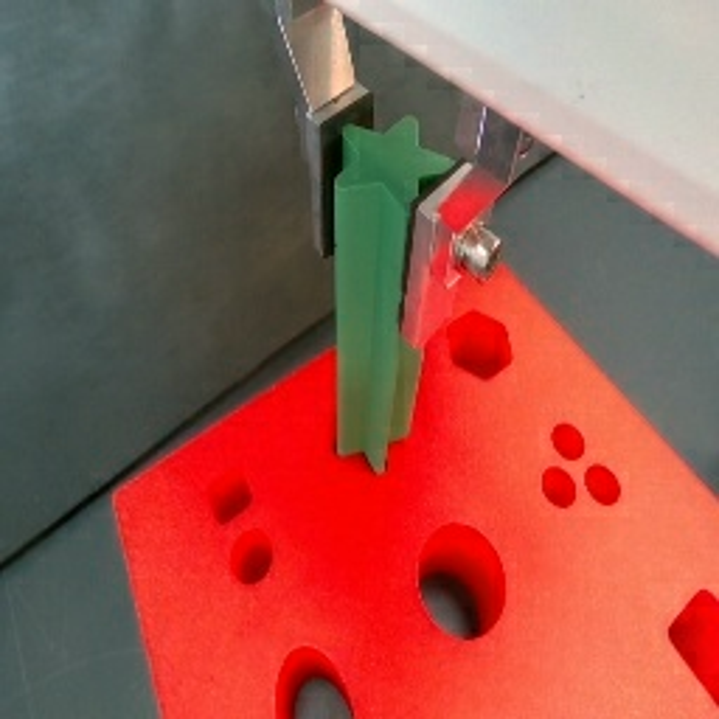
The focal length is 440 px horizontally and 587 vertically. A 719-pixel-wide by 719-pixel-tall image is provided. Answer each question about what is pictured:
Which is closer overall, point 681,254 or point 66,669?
point 66,669

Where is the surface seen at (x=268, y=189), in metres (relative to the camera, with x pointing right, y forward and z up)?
(-0.055, 0.293, 0.087)

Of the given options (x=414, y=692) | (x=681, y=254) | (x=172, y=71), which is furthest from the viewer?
(x=681, y=254)

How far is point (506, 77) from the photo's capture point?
0.08m

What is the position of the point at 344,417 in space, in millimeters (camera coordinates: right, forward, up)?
(-3, 174, -16)

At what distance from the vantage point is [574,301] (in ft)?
1.04

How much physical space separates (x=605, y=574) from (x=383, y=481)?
0.10 m

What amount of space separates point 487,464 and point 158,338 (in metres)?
0.20

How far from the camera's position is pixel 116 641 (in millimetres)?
222

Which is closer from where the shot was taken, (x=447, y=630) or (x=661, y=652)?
(x=661, y=652)

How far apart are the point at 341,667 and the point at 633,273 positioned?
30.2cm

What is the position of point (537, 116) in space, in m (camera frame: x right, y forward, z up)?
(0.032, 0.075, 0.032)

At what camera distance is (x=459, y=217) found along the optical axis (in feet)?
0.35

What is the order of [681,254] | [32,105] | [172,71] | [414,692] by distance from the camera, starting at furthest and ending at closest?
1. [681,254]
2. [172,71]
3. [32,105]
4. [414,692]

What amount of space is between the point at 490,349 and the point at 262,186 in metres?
0.17

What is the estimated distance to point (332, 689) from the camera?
20.0 cm

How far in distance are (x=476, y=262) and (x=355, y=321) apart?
44mm

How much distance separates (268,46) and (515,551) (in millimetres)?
269

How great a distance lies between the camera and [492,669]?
0.17 meters

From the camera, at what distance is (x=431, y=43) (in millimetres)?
82

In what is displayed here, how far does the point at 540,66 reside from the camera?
0.07 metres

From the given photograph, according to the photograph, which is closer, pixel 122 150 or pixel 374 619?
pixel 374 619

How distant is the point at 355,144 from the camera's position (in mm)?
119
